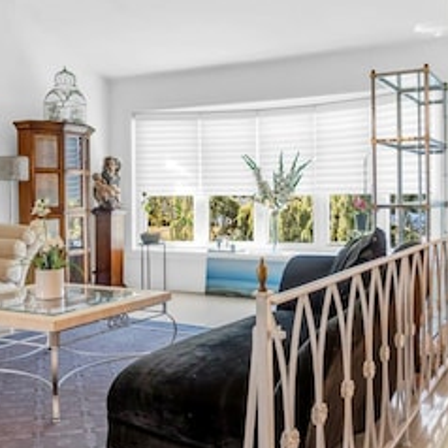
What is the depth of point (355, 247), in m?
2.760
